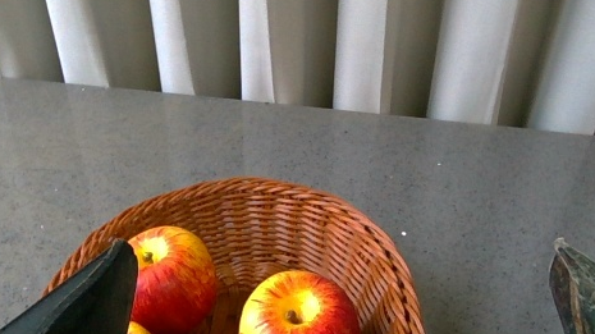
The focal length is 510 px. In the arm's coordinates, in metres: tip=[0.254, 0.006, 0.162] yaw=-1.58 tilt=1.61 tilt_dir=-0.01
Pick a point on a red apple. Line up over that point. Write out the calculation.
Red apple: at (300, 330)
Going straight down, the gripper lands: below the picture
Gap right in the picture ≈ 0.000 m
Gap up in the picture ≈ 0.124 m
Picture right, in the arm's axes = (cos(yaw), sin(yaw)) = (cos(-1.58), sin(-1.58)) = (-0.009, -1.000)
Picture up, in the arm's axes = (-sin(yaw), cos(yaw)) = (1.000, -0.009)
Move = gap right × picture right + gap up × picture up = 0.000 × (-0.009, -1.000) + 0.124 × (1.000, -0.009) = (0.124, -0.001) m
New position = tip + move = (0.254, 0.006) + (0.124, -0.001) = (0.378, 0.005) m
Length of the move = √(0.124² + (-0.001)²) = 0.124 m
Lined up before moving (within 0.02 m)? 0.124 ≥ 0.02, so no
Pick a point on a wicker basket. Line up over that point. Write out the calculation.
Wicker basket: at (262, 227)
Going straight down, the gripper lands: below the picture
Gap right in the picture ≈ -0.027 m
Gap up in the picture ≈ 0.263 m
Picture right, in the arm's axes = (cos(yaw), sin(yaw)) = (cos(-1.58), sin(-1.58)) = (-0.009, -1.000)
Picture up, in the arm's axes = (-sin(yaw), cos(yaw)) = (1.000, -0.009)
Move = gap right × picture right + gap up × picture up = -0.027 × (-0.009, -1.000) + 0.263 × (1.000, -0.009) = (0.263, 0.025) m
New position = tip + move = (0.254, 0.006) + (0.263, 0.025) = (0.517, 0.031) m
Length of the move = √(0.263² + 0.025²) = 0.264 m
Lined up before moving (within 0.02 m)? 0.264 ≥ 0.02, so no
